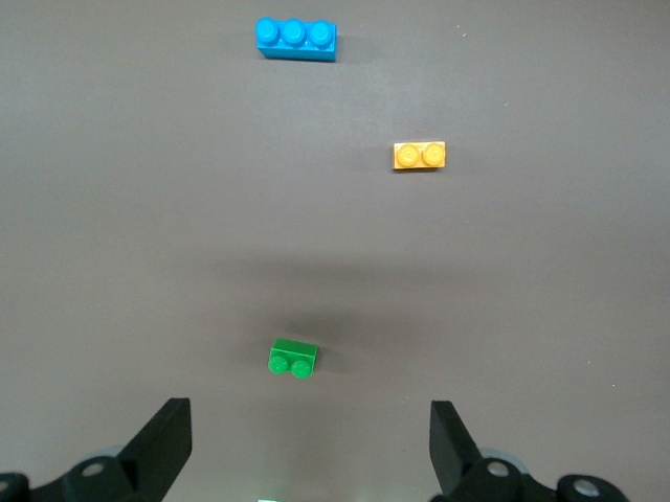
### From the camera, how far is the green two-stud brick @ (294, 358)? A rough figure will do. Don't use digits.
Fifty-six centimetres

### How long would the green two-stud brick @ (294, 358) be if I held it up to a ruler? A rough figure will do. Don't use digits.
Six centimetres

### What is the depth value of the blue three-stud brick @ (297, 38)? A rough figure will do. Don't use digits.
Forty-seven centimetres

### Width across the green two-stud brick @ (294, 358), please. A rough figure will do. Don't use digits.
Five centimetres

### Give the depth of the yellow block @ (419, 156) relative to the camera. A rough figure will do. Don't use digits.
Forty-nine centimetres

